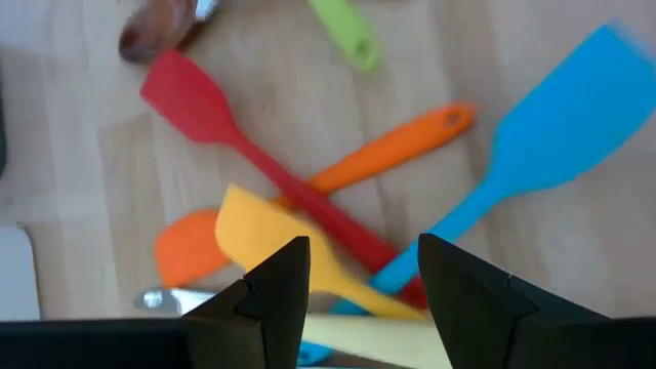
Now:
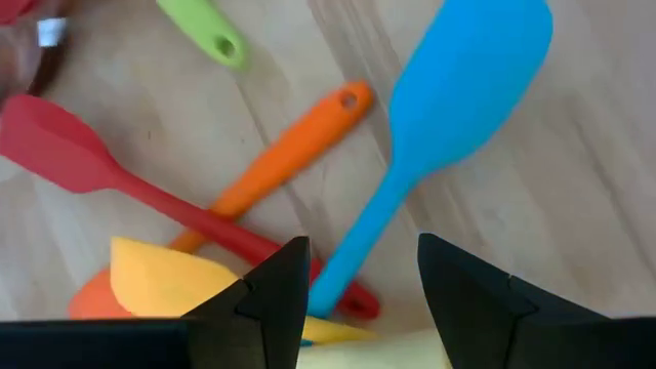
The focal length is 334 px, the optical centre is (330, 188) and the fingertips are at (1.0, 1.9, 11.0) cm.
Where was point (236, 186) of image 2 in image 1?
[332, 168]
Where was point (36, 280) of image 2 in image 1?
[133, 208]
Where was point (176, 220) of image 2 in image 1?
[276, 185]
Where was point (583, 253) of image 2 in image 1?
[634, 296]
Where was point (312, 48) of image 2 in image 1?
[427, 67]
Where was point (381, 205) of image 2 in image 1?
[464, 215]
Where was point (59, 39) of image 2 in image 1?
[210, 12]
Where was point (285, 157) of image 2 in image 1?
[382, 154]
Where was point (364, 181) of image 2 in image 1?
[447, 191]
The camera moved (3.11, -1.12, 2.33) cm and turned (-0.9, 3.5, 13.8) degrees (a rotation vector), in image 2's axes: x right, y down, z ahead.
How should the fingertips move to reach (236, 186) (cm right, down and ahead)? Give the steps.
In image 1: (332, 168)
Lens distortion: small
Without the rotation = (332, 168) rotated by (0.9, -3.5, -13.8) degrees = (306, 165)
Disparity in x = 306 - 236 = 70 px
Pixels from centre = 306 - 330 = -24 px
Depth = (focal length × move right - pixels from centre × move ahead) / disparity = (334 × 3.11 - (-24) × 2.33) / 70 = (1038.74 - (-55.92)) / 70 = 1094.66 / 70 = 15.6 cm
Right of the camera = (x - centre x) × depth / focal length = (236 - 330) × 15.6 / 334 = -4.4 cm
Down from the camera = (y - centre y) × depth / focal length = (186 - 188) × 15.6 / 334 = -0.1 cm
From the fingertips = (right, down, depth) - fingertips = (-4.4, -0.1, 15.6) - (1.0, 1.9, 11.0) = (-5.4, -2.0, 4.6) cm
Would the fingertips close on that exact spot? no
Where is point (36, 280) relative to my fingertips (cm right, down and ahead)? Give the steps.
In image 1: (133, 208)
Lens distortion: small
Without the rotation = (133, 208) rotated by (0.9, -3.5, -13.8) degrees = (115, 254)
Disparity in x = 115 - 36 = 79 px
Pixels from centre = 115 - 330 = -215 px
Depth = (focal length × move right - pixels from centre × move ahead) / disparity = (334 × 3.11 - (-215) × 2.33) / 79 = (1038.74 - (-500.95)) / 79 = 1539.69 / 79 = 19.5 cm
Right of the camera ≈ -17.5 cm
Down from the camera ≈ 5.5 cm
From the fingertips = (right, down, depth) - fingertips = (-17.5, 5.5, 19.5) - (1.0, 1.9, 11.0) = (-18.5, 3.6, 8.5) cm
Would the fingertips close on that exact spot? no
